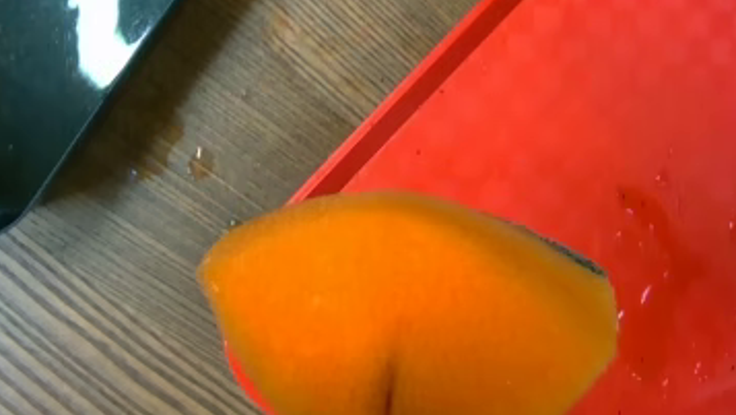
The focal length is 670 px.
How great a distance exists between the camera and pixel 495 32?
0.289 meters

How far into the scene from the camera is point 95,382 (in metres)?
0.275

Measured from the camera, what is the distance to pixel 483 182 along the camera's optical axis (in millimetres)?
290

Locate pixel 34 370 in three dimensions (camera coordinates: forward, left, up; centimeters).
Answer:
(27.1, 13.3, -6.5)

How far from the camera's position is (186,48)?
27.4cm

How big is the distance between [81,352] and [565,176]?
0.712 ft

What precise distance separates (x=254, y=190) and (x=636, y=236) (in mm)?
172

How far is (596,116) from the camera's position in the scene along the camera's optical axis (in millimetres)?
297

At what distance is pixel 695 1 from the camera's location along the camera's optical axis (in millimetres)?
301

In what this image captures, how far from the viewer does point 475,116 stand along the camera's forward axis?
0.289 meters

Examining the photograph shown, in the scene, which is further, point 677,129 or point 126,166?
point 677,129

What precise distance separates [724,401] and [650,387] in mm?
40

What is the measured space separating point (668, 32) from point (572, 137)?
6.8 centimetres

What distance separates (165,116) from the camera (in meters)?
0.274

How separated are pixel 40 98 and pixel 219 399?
14.0 cm

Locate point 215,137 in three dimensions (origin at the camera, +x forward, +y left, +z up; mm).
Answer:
(277, 62, 29)

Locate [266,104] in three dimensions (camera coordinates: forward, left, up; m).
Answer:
(0.279, 0.042, 0.043)

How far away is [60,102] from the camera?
10.43 inches

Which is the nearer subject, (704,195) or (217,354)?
(217,354)

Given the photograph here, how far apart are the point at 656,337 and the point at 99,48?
0.892 ft

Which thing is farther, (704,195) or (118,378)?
(704,195)
